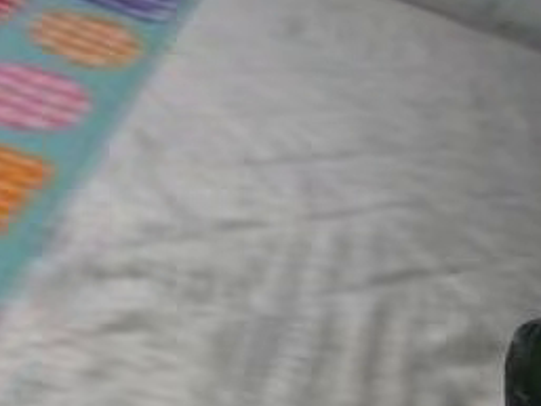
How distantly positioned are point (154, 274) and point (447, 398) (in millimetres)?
239

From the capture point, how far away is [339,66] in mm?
1122

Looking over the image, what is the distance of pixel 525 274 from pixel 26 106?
49.8cm

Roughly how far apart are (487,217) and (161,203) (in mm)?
354

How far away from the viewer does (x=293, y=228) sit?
30.31 inches

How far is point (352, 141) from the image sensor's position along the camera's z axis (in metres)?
0.95

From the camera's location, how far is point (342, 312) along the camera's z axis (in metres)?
0.69

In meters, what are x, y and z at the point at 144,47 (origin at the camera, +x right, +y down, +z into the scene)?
(-0.145, -0.176, 0.988)

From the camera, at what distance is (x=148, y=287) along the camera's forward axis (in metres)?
0.64

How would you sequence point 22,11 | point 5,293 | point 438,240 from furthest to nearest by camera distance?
point 22,11, point 438,240, point 5,293

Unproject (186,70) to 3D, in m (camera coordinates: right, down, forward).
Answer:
(-0.096, -0.147, 0.972)

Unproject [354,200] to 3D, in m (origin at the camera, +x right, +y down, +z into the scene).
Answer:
(0.080, 0.000, 0.843)

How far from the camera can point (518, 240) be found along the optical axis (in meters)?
0.88

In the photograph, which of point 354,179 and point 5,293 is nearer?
point 5,293

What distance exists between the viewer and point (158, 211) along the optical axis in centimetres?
72.7

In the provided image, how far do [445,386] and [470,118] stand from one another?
1.736 feet

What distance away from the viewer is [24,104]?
0.81m

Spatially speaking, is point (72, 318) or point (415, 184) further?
point (415, 184)

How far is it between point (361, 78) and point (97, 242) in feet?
1.78

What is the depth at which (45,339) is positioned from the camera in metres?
0.56

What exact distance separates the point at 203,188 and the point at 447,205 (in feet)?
0.88

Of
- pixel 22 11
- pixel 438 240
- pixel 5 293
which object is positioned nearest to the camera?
pixel 5 293

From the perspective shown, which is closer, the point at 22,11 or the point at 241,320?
the point at 241,320
